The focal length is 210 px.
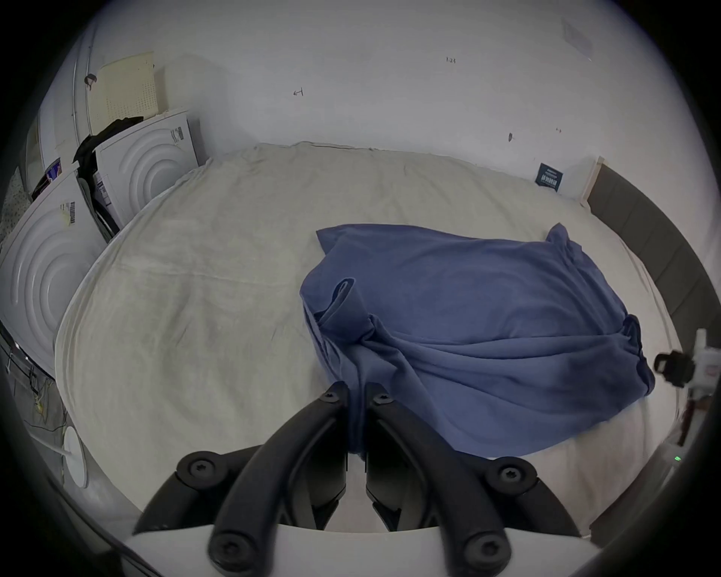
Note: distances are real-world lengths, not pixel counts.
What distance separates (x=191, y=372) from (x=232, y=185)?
0.500 m

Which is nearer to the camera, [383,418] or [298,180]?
[383,418]

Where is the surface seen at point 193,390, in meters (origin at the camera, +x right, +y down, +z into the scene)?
(-0.170, 0.103, 0.157)

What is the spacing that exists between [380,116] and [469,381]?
3.291ft

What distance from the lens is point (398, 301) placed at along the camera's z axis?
0.227 metres

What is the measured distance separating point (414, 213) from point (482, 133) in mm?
793

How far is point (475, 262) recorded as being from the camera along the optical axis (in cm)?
26.6

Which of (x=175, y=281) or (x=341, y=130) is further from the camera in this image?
(x=341, y=130)

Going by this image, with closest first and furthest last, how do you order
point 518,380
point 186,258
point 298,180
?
point 518,380 → point 186,258 → point 298,180

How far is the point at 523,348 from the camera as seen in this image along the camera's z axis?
0.592 ft

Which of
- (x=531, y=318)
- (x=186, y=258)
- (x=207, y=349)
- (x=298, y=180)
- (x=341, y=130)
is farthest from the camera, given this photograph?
(x=341, y=130)

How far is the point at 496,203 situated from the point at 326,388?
559mm

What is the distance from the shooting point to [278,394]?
16.9 centimetres

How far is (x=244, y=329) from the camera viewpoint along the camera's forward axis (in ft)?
0.683

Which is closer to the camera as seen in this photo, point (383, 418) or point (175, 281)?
point (383, 418)

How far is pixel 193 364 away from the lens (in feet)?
0.575

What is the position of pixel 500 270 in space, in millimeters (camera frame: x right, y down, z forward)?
(196, -27, 260)

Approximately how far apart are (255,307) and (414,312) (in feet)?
0.583

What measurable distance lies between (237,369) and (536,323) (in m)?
0.342

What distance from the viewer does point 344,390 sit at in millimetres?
96

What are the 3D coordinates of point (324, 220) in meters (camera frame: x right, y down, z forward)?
(-0.061, -0.115, 0.340)

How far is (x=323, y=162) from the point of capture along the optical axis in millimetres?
570

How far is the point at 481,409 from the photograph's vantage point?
0.492ft
